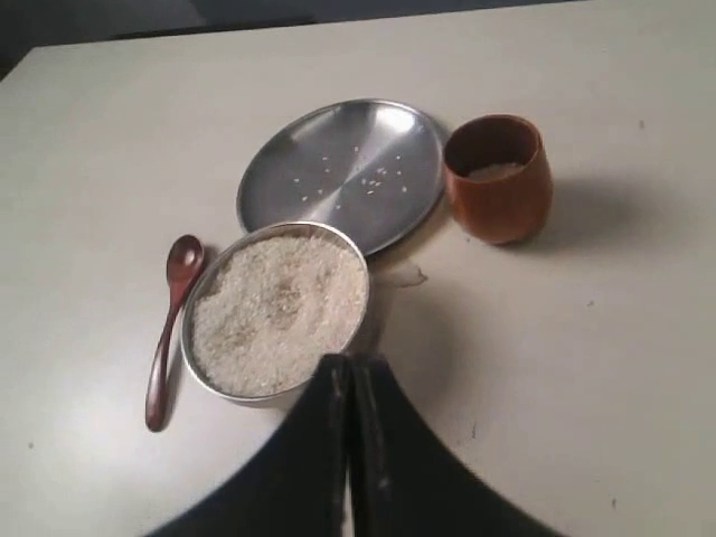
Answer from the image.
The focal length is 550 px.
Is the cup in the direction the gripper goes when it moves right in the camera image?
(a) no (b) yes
b
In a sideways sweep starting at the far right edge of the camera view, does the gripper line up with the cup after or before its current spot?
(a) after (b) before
b
